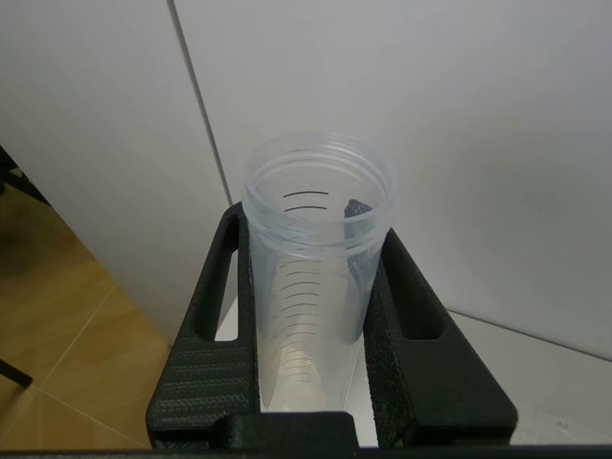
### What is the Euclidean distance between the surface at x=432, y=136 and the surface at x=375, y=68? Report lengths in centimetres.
They're about 6.0 cm apart.

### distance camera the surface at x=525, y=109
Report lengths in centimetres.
The surface at x=525, y=109 sits about 24.1 cm away.

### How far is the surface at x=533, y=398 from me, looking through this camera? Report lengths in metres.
The depth is 0.385 m.

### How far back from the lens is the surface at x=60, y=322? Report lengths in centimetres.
Its depth is about 130.5 cm.

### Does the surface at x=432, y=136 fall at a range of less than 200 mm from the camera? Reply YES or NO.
NO

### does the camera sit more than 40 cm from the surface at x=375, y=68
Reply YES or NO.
NO

